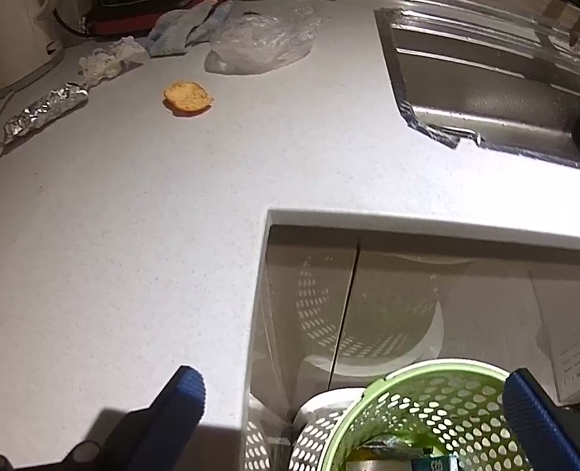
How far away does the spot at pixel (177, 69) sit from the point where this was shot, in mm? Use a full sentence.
Relative to the camera, the spot at pixel (177, 69) sits at a depth of 407 mm.

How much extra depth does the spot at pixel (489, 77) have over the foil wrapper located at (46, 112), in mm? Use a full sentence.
From the viewpoint, the spot at pixel (489, 77) is farther than the foil wrapper located at (46, 112) by approximately 245 mm.

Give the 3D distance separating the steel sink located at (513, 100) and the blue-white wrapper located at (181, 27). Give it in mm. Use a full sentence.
In the real scene, the steel sink located at (513, 100) and the blue-white wrapper located at (181, 27) are separated by 615 mm, point to point.

